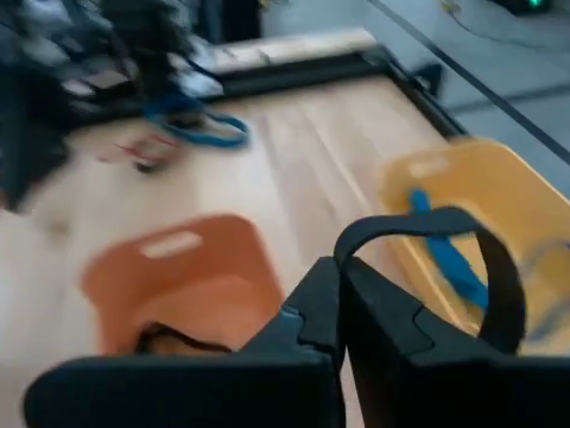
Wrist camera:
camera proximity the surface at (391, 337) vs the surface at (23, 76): the surface at (391, 337)
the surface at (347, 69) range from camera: 24.6in
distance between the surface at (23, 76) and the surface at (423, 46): 108.4in
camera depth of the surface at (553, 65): 90.4in
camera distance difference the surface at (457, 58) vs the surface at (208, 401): 93.5in
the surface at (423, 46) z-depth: 99.8in
